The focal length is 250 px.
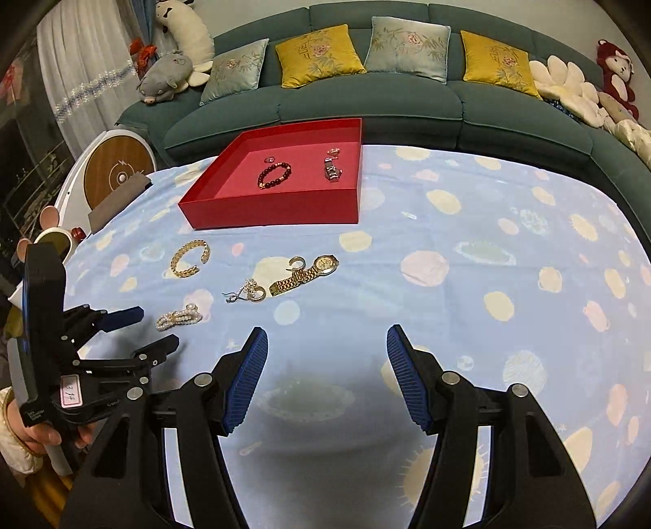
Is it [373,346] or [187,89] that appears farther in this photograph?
[187,89]

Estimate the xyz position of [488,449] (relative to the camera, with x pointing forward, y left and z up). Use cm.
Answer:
(11.5, -11.9, -13.6)

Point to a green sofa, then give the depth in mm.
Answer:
(365,102), 759 mm

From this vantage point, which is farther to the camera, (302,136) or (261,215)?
(302,136)

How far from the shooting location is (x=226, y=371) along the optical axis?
0.077m

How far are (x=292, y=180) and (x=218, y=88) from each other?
1254mm

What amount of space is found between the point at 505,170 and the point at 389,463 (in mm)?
439

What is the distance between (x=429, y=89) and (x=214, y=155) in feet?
3.287

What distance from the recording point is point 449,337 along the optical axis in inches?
7.16

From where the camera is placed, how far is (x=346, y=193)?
0.250m

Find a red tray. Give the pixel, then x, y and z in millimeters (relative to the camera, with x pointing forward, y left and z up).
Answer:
[276, 208], at (280, 56, 63)

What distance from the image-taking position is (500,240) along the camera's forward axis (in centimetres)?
23.5

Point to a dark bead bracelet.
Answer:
(273,176)

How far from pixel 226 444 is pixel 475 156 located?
0.520 m

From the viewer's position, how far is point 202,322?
22.7cm

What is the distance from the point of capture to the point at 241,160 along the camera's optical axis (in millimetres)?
441

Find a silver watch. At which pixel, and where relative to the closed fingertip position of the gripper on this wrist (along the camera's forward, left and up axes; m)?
(333, 169), offset (0.211, -0.009, 0.171)

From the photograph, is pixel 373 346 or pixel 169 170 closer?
pixel 373 346

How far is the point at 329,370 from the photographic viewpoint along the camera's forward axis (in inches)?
7.18

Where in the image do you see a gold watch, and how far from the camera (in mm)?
(304, 274), 246 mm

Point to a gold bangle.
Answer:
[189,258]

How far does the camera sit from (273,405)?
16.9 centimetres

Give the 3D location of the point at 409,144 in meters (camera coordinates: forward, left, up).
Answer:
(0.866, -0.327, 0.469)
